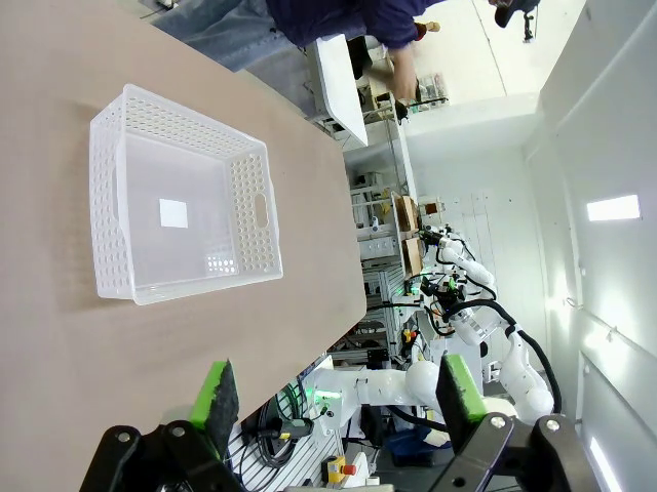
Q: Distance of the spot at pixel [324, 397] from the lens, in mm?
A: 1043
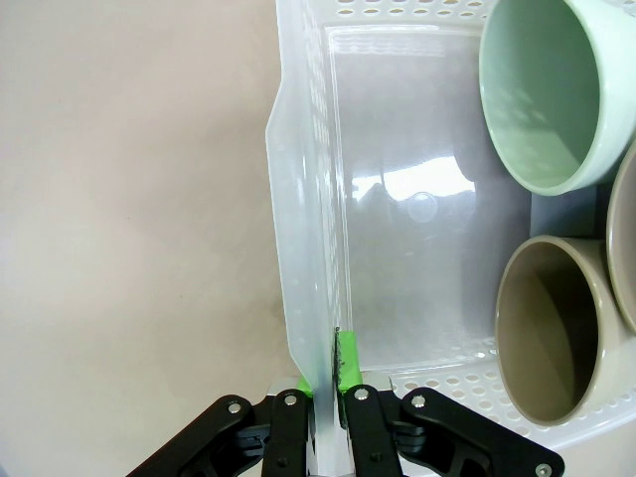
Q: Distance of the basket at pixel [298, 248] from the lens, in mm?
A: 101
